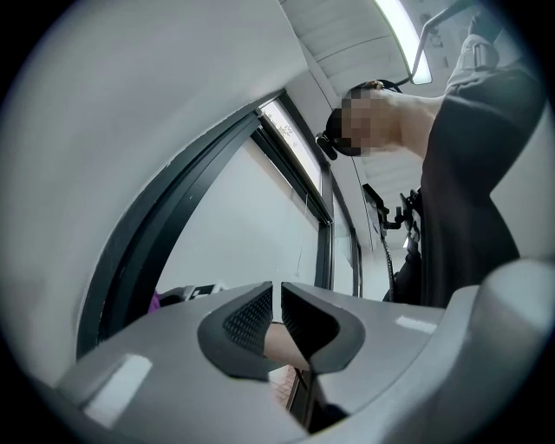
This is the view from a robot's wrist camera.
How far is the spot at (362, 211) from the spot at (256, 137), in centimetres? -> About 222.9 centimetres
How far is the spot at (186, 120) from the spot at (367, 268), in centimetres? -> About 357.0 centimetres
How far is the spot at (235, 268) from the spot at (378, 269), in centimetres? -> About 338.1 centimetres
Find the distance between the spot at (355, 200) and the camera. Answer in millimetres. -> About 1943 millimetres
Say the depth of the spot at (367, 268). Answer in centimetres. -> About 261.0 centimetres
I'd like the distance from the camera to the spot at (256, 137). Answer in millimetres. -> About 538 millimetres
